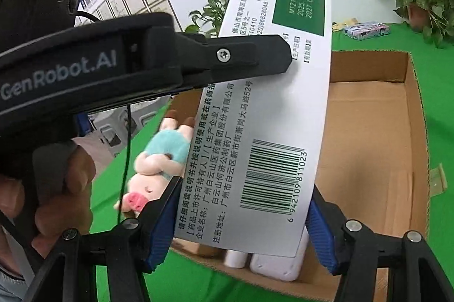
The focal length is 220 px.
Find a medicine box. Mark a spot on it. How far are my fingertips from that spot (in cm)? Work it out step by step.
Where the fingertips would meet: pixel (242, 179), depth: about 12.9 cm
Medicine box: pixel (268, 125), depth: about 10.4 cm
Ahead = object depth - fingertip depth = 10.4 - 12.9 = -2.5 cm
Right of the fingertips: about 1.2 cm
Down from the fingertips: about -3.3 cm
Distance = sqrt(ahead^2 + right^2 + down^2) = sqrt((-2.5)^2 + 1.2^2 + (-3.3)^2) = 4.3 cm
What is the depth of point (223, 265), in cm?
20.5
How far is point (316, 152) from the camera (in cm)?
10.2
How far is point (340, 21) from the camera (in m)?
0.917
